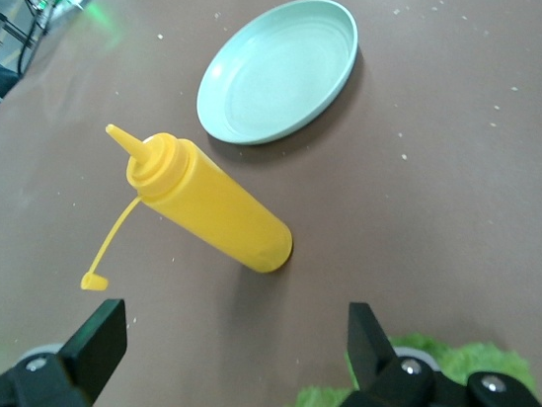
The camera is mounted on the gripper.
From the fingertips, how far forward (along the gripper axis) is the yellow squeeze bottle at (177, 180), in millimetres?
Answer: 62
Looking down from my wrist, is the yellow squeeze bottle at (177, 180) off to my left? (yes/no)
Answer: Yes
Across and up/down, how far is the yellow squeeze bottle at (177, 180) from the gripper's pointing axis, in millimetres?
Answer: 40 left, 48 up
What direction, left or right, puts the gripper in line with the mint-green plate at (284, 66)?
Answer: right
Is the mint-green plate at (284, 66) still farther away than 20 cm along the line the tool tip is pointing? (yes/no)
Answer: Yes
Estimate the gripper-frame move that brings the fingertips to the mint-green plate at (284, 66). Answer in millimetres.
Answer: 35 right, 148 up, 296 forward
